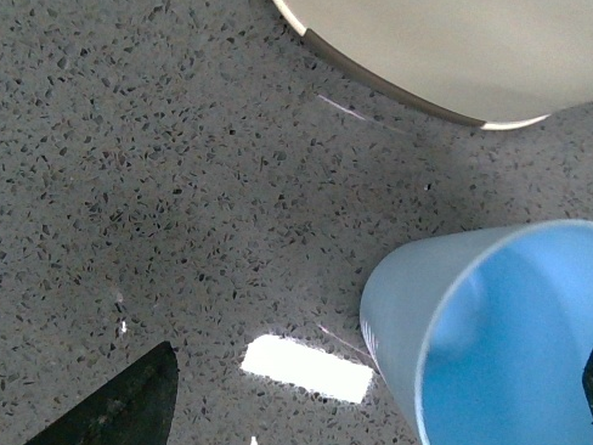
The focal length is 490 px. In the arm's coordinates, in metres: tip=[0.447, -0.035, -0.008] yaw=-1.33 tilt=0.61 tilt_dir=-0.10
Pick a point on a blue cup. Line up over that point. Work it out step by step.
Blue cup: at (484, 322)
Spot straight below the gripper: (301, 332)
Error right in the picture ≈ 0.072 m
Error up in the picture ≈ 0.005 m
Picture right, in the arm's axes = (cos(yaw), sin(yaw)) = (cos(-1.33), sin(-1.33)) = (0.238, -0.971)
Picture up, in the arm's axes = (-sin(yaw), cos(yaw)) = (0.971, 0.238)
Move = error right * picture right + error up * picture up = 0.072 * (0.238, -0.971) + 0.005 * (0.971, 0.238) = (0.022, -0.069) m
New position = tip + move = (0.447, -0.035) + (0.022, -0.069) = (0.469, -0.104) m
Length of the move = sqrt(0.022^2 + (-0.069)^2) = 0.072 m
Lined up to begin with (within 0.02 m)? 0.072 >= 0.02, so no
